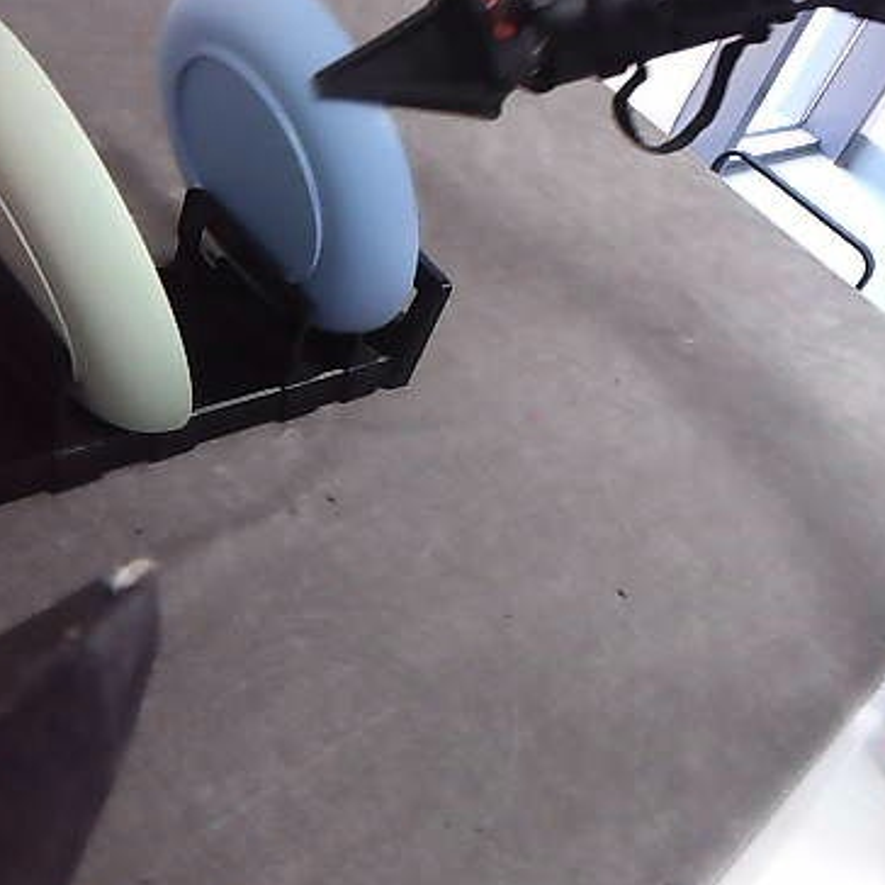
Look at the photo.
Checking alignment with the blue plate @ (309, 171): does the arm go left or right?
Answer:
To bring the tool in line with the blue plate @ (309, 171), nudge it left.
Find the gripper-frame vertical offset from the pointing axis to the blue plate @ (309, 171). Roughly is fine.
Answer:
The up/down offset of the blue plate @ (309, 171) from the tool axis, in the end effector's frame, is 4 centimetres down.
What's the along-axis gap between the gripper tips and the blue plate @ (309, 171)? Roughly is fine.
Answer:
Along where the gripper points, the separation between its tips and the blue plate @ (309, 171) is 38 centimetres.
